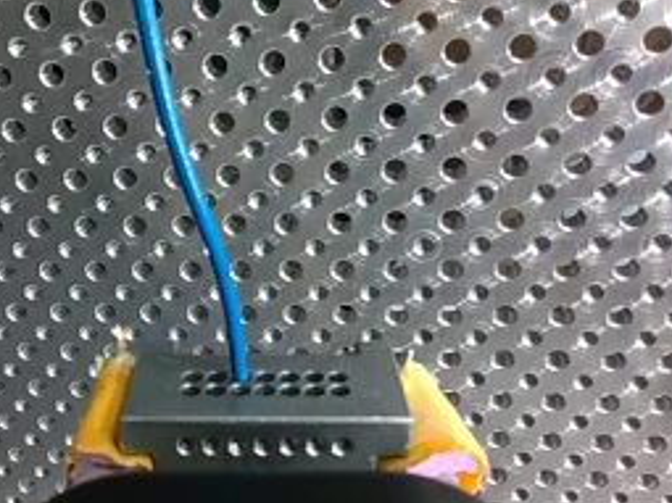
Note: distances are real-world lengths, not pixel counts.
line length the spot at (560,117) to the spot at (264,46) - 0.101 metres.
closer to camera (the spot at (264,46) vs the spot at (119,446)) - The spot at (119,446).
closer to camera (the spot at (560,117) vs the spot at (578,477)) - The spot at (560,117).
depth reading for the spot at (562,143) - 0.277 metres.
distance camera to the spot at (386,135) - 0.280 metres.
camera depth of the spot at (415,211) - 0.293 metres.
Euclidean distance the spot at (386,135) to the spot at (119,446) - 0.181 metres.
